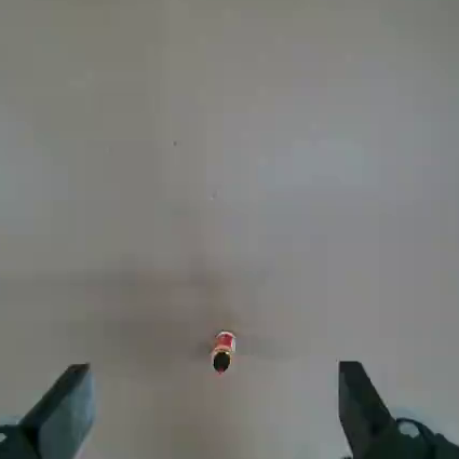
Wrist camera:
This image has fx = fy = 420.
<question>Distance of the oil bottle near (223, 350) from the lens in millimetres?</question>
<answer>585 mm or so.</answer>
